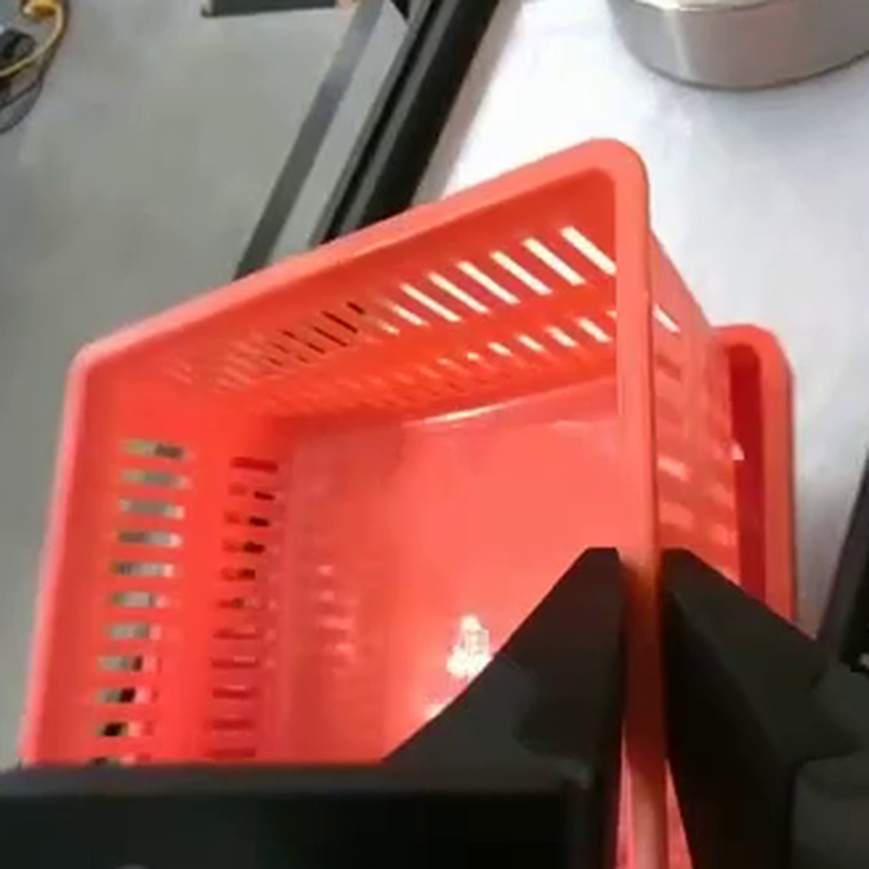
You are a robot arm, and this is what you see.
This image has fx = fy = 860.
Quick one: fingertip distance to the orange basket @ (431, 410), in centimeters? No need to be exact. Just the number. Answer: 10
